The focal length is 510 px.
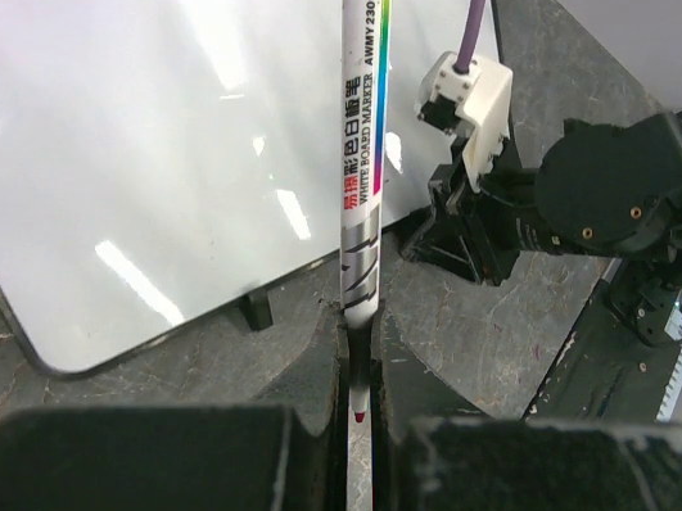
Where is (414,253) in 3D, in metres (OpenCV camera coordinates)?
(0.062, -0.002, 0.421)

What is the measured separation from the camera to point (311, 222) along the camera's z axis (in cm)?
39.9

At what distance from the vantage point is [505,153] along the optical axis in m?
0.335

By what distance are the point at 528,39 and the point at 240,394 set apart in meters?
0.545

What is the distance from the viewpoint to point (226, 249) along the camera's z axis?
0.361 metres

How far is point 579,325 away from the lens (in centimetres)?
47.2

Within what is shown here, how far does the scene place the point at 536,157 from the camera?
0.539 m

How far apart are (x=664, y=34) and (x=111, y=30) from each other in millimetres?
689

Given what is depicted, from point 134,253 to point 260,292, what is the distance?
8.9cm

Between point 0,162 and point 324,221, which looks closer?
point 0,162

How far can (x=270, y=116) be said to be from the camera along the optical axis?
37.3 centimetres

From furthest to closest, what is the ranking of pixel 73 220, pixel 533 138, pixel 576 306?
1. pixel 533 138
2. pixel 576 306
3. pixel 73 220

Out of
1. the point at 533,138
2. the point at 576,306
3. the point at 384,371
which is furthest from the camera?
the point at 533,138

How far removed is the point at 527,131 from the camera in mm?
550

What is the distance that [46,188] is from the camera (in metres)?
0.301

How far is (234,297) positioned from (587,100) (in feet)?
1.663

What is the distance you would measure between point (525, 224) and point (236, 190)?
0.198 metres

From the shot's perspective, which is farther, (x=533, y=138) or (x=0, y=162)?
(x=533, y=138)

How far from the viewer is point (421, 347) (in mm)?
410

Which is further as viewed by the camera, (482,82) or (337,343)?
(482,82)

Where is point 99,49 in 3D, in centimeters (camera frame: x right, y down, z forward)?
(-14.6, -12.5, 31.1)

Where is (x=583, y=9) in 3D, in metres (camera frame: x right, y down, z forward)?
(0.344, -0.349, 0.686)

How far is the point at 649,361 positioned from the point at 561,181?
0.346 metres
